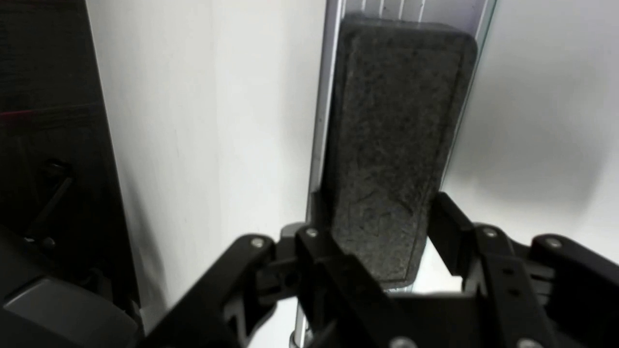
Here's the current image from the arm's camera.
Who is nearer to the camera, the spot at (403, 287) or the black duster at (394, 140)?
Answer: The black duster at (394, 140) is in front.
What is the depth value of the spot at (124, 161) in centimeters?
Answer: I'd estimate 97.5 cm.
Next, the distance between the spot at (124, 161) and the black duster at (394, 140). (in centimeters)
Answer: approx 99.6 cm
